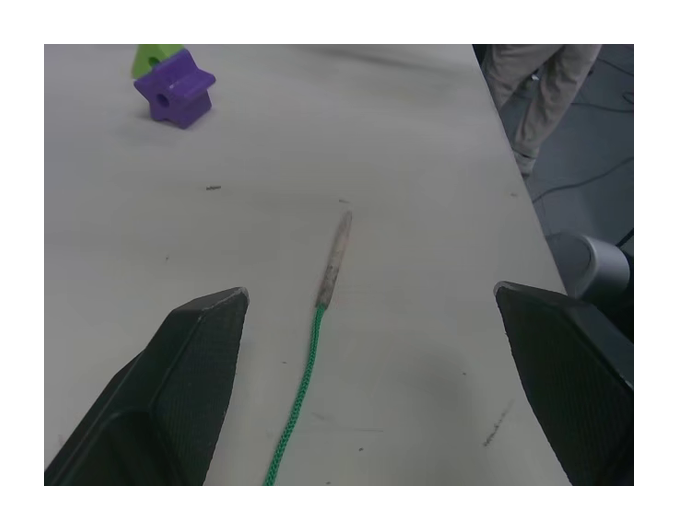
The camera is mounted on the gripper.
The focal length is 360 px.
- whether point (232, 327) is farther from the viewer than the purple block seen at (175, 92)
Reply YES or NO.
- NO
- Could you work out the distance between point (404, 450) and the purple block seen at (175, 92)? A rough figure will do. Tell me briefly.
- 8 inches
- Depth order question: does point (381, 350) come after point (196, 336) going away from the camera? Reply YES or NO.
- YES
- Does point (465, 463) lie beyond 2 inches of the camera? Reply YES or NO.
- YES
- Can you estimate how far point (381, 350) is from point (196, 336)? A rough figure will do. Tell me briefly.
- Just about 3 inches.
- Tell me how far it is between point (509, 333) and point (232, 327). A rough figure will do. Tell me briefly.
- My estimate is 3 inches.
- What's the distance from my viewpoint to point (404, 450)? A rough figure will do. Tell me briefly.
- 4 inches, roughly.
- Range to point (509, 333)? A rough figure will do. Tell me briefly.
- The depth is 4 inches.
